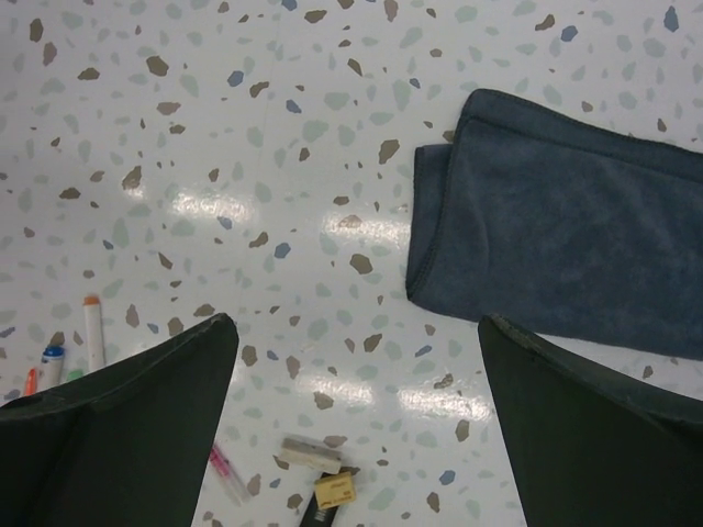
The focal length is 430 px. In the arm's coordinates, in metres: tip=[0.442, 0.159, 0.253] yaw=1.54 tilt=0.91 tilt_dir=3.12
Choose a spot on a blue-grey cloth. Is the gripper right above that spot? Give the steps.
Blue-grey cloth: pixel (557, 224)
Where the gripper would land: (361, 298)
Gap right in the picture: about 0.169 m
Gap up in the picture: about 0.064 m
Picture right, in the arm's axes = (cos(yaw), sin(yaw)) = (cos(1.54), sin(1.54)) = (0.031, 1.000)
Picture up, in the arm's axes = (-sin(yaw), cos(yaw)) = (-1.000, 0.031)
Move = gap right * picture right + gap up * picture up = 0.169 * (0.031, 1.000) + 0.064 * (-1.000, 0.031) = (-0.059, 0.171) m
Target = tip + move = (0.442, 0.159) + (-0.059, 0.171) = (0.383, 0.330) m
Distance to move = sqrt((-0.059)^2 + 0.171^2) = 0.181 m
Lined up (within 0.02 m)? 0.181 >= 0.02, so no
